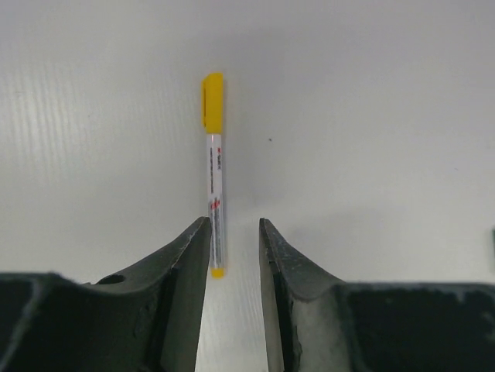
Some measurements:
What size is the yellow cap at pixel (x=213, y=81) along its longest edge?
A. 0.04 metres B. 0.06 metres
A.
I'd like the distance from the camera to the yellow cap at pixel (x=213, y=81).
A. 0.06 metres B. 0.11 metres C. 0.21 metres
C.
0.03 metres: is the yellow cap at pixel (x=213, y=81) wider than that?
A. No B. Yes
A.
